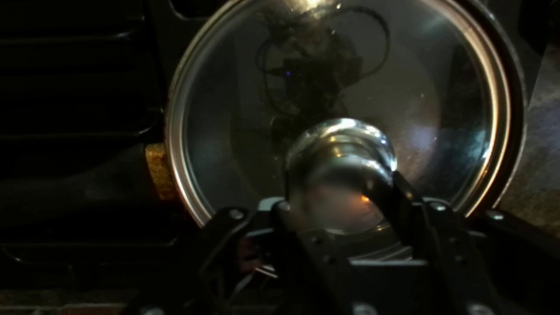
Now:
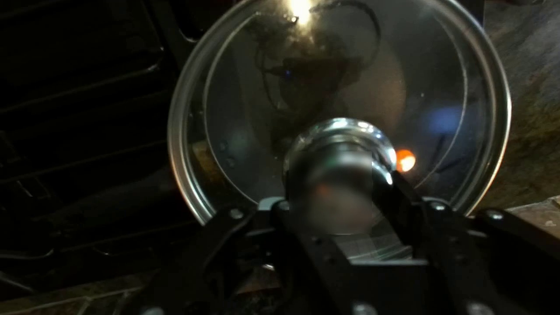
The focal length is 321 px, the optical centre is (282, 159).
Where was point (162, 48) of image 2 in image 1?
[142, 18]
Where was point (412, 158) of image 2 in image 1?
hidden
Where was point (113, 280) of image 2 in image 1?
[25, 291]
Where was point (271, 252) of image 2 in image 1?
on the gripper
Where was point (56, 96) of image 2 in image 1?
out of view
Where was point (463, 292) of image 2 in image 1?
on the gripper
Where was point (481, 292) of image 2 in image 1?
on the gripper
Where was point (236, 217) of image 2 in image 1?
on the gripper
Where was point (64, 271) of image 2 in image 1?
out of view
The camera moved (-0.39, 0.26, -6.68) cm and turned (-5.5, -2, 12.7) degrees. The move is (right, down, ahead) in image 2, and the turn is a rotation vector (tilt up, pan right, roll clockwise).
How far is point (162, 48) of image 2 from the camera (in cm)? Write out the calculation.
In image 1: (142, 18)
Lens distortion: small
Without the rotation = (142, 18) rotated by (5.5, 2, -12.7) degrees = (118, 17)
Shift in x = 118 − 162 = -44 px
Pixels from centre = 118 − 282 = -164 px
Depth = (focal length × move right − pixels from centre × move ahead) / shift = (321 × (-0.39) − (-164) × (-6.68)) / (-44) = (-125.19 − 1095.52) / (-44) = -1220.71 / (-44) = 27.7 cm
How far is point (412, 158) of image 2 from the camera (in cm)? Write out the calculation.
In image 1: hidden, so can't triangulate
Estimated depth ≈ 20.7 cm
